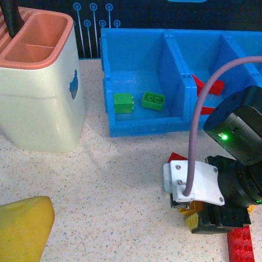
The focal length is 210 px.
Question: Does the TCP fall short of the beige holder at (29, 109) after 110 millimetres along its heading? Answer yes or no.
Answer: Yes.

Question: Tell me whether the beige holder at (29, 109) sits left of the fingers. Answer yes or no.
Answer: Yes.

